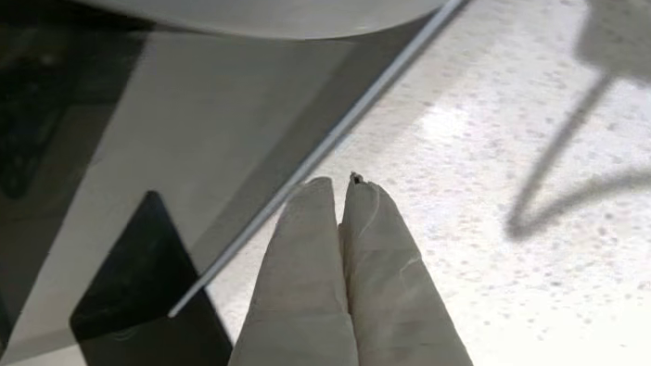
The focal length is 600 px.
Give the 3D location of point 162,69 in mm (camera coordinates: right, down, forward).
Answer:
(-58, -40, 211)

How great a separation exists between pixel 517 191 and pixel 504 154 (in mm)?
20

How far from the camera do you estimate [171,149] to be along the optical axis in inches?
10.39

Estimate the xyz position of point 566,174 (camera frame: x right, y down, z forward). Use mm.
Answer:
(112, -3, 292)

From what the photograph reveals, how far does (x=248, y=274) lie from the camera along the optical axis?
1.526 ft

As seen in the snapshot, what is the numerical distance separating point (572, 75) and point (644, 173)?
0.177 ft

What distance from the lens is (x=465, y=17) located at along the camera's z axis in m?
0.315

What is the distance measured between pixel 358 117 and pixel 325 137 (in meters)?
0.025

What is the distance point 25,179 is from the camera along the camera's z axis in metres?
0.223

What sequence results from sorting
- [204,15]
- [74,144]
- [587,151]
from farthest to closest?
1. [587,151]
2. [74,144]
3. [204,15]

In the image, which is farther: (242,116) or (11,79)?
(242,116)

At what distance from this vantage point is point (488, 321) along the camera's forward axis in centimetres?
33.0

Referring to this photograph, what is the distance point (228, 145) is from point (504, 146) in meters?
0.138

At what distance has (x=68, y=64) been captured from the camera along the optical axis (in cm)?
18.1

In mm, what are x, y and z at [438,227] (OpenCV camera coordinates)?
(62, 26, 343)

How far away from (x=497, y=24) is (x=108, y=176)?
19.9 centimetres

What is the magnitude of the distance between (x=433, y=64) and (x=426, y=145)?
0.143ft

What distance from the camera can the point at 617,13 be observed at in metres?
0.269

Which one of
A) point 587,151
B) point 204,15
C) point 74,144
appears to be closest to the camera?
point 204,15

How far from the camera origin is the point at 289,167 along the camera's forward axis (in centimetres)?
36.8

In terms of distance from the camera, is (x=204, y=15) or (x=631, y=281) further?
(x=631, y=281)

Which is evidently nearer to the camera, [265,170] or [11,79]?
[11,79]

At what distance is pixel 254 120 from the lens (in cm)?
28.6
